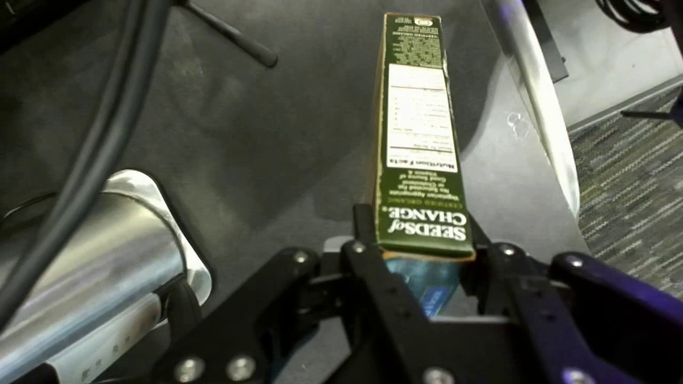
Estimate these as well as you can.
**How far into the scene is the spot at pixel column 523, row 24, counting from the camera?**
359 mm

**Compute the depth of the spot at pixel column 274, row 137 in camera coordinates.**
388 mm

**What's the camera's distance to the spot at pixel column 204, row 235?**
422 mm

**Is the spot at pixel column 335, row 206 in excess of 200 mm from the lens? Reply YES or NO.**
YES

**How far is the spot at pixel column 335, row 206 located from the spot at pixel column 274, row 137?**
92 mm

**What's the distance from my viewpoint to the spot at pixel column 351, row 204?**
394 mm

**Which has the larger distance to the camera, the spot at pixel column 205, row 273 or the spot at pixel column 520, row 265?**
the spot at pixel column 205, row 273

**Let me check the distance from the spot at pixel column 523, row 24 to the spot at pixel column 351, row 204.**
231 mm

